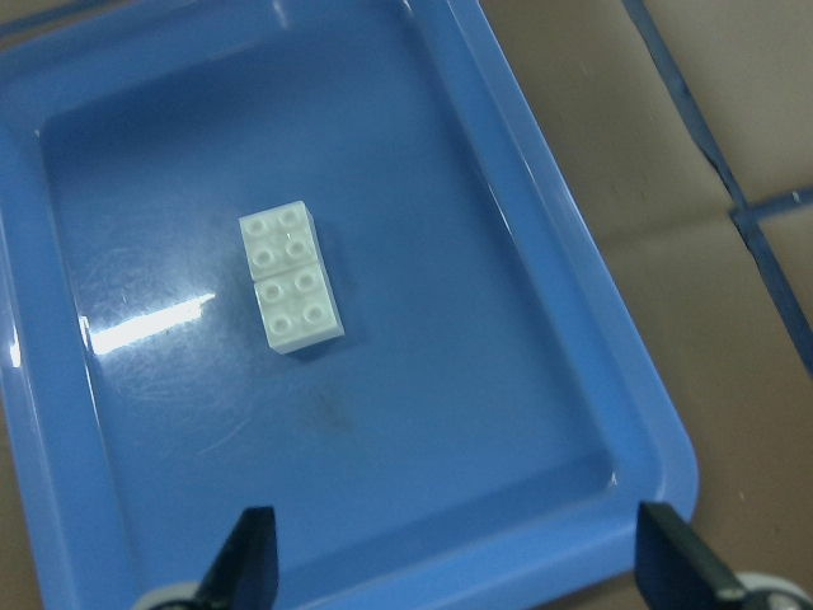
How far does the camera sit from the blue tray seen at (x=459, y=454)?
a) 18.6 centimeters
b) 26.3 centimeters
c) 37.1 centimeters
b) 26.3 centimeters

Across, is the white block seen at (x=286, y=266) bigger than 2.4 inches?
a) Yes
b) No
b) No

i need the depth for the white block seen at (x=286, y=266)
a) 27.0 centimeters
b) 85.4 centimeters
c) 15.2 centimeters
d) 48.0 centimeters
a) 27.0 centimeters

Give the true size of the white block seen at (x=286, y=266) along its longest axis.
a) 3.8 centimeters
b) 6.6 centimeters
b) 6.6 centimeters

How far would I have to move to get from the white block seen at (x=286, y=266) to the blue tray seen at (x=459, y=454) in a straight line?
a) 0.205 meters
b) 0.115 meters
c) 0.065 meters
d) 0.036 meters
b) 0.115 meters

